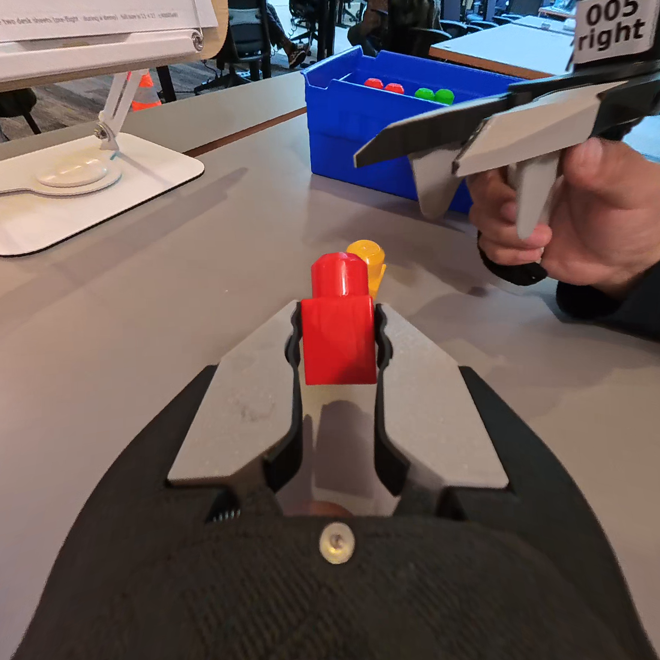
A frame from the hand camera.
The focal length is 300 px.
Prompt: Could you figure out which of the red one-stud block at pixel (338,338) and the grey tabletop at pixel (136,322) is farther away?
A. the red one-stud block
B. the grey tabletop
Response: B

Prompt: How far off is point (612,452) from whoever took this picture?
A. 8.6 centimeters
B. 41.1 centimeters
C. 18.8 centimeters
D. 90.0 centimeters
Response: C

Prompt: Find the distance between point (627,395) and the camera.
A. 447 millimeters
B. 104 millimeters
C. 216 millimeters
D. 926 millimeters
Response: C

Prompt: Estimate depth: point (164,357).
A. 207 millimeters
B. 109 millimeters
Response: A

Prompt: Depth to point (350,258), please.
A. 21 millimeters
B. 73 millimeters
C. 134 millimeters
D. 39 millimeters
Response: C

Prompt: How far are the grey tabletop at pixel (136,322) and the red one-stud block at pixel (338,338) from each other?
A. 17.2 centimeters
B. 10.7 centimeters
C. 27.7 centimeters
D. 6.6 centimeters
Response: A

